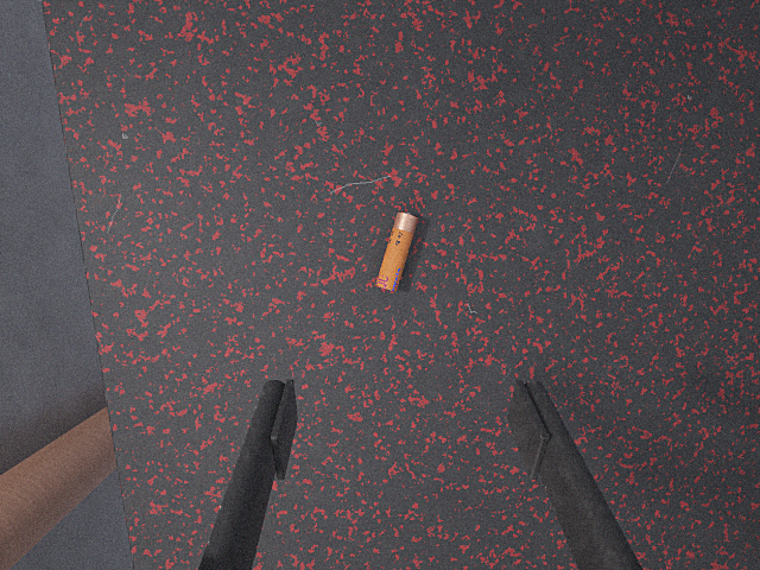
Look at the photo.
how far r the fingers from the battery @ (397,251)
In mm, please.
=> 138
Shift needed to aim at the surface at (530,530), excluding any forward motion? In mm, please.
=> right 104; down 204
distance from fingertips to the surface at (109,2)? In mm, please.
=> 290
